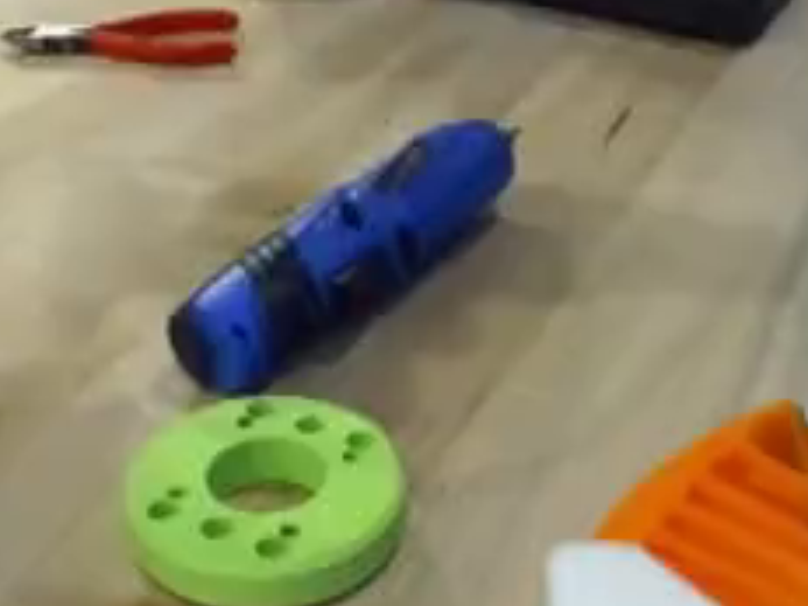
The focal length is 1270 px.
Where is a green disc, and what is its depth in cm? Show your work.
Position in the image: (267, 478)
Opposite edges: (124, 504), (404, 504)
Span in pixels = 404 − 124 = 280 px
True span ≈ 8.7 cm
Depth = focal length × true span / span in pixels = 1270 × 8.7 / 280 = 39.5 cm
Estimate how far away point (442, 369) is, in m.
0.50
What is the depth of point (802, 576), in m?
0.14
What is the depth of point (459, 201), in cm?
55.0
